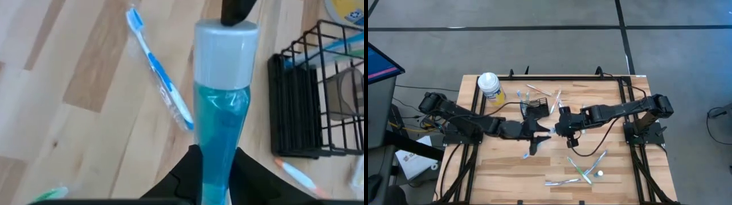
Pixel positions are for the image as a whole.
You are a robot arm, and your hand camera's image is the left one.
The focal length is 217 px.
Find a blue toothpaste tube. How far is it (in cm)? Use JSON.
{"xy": [216, 110], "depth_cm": 7.7}
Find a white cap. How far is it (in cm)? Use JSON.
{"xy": [225, 38], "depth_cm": 6.5}
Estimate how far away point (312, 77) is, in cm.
33.2
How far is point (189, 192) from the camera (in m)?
0.063
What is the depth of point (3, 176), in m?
0.228
